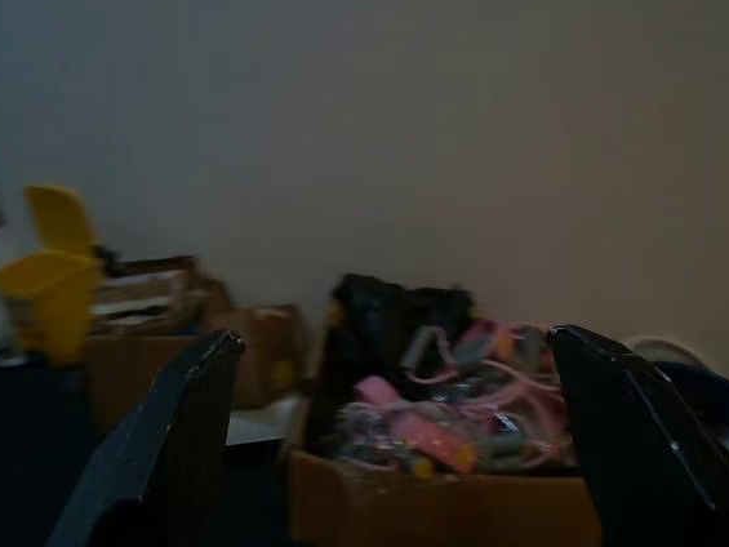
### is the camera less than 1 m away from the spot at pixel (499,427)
Yes.

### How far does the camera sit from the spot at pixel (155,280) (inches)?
Approximately 41.6 in.

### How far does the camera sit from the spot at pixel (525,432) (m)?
Approximately 0.766 m.

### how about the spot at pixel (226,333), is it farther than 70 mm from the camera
Yes.

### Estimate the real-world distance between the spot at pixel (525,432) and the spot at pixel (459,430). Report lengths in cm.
Approximately 9.5 cm.

